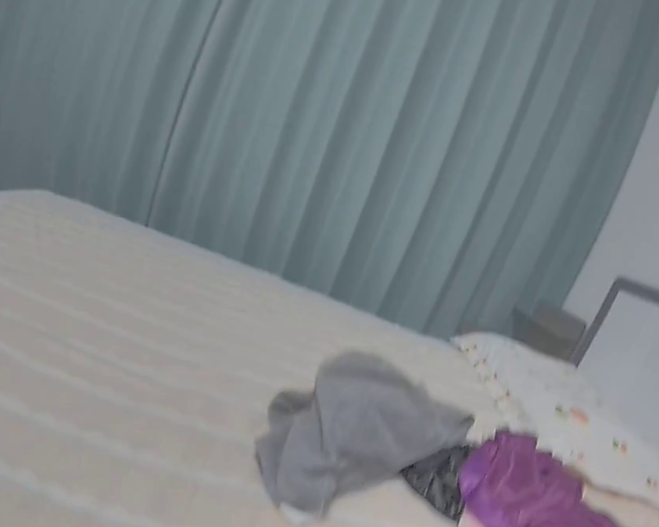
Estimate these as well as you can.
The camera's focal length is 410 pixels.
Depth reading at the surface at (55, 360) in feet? 1.3
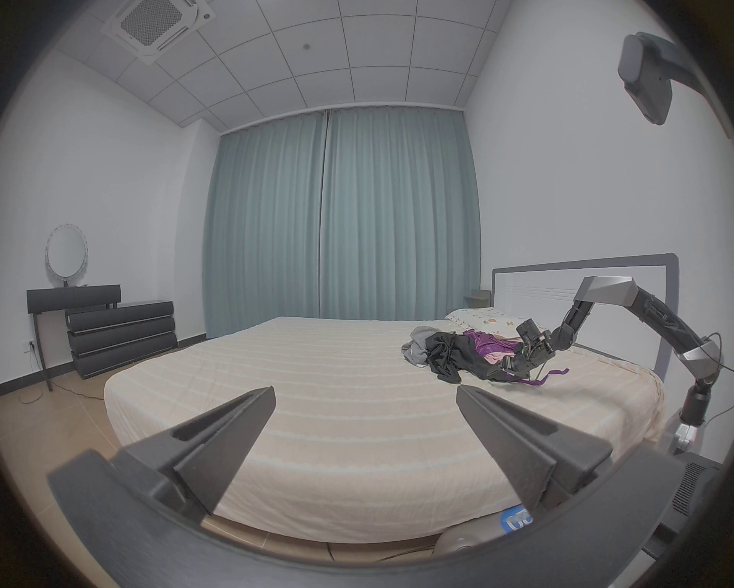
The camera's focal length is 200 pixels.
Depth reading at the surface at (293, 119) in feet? 6.3
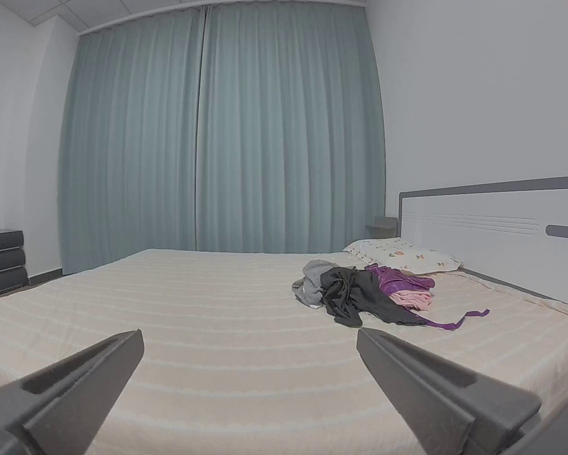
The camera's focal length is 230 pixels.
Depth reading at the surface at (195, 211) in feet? 6.3
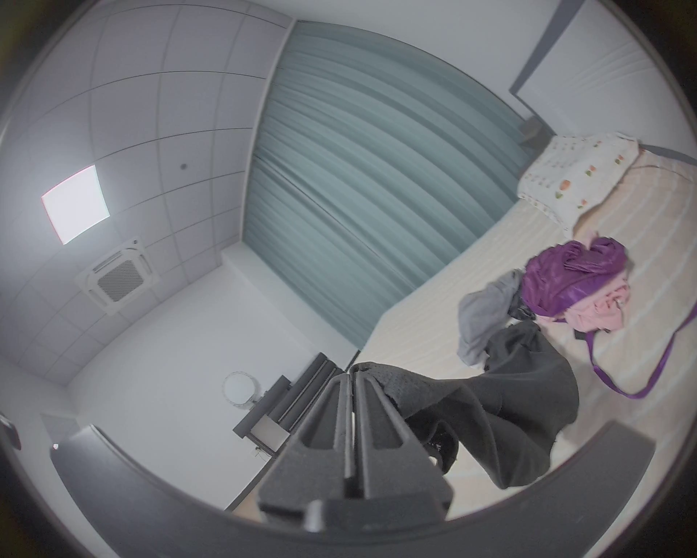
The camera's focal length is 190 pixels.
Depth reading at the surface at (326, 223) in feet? 6.6
